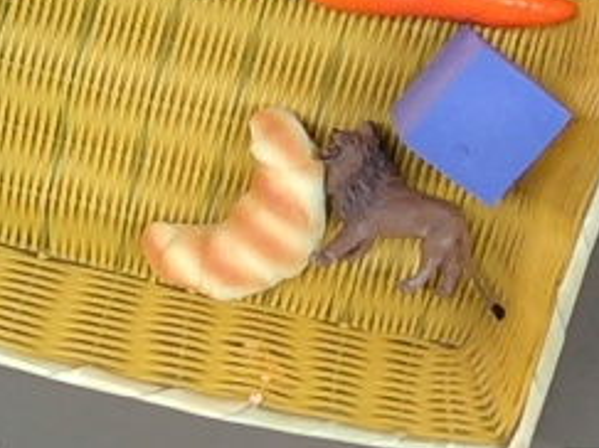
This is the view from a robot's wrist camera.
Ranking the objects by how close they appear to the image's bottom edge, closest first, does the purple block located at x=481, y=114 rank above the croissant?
No
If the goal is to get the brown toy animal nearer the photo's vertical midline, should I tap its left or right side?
Right
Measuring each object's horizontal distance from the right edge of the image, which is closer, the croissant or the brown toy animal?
The brown toy animal
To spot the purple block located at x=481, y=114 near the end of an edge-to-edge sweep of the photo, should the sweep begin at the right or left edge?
Left
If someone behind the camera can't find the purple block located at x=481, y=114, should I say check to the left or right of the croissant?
Right
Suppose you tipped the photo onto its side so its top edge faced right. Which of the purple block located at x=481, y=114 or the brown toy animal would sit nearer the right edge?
The purple block
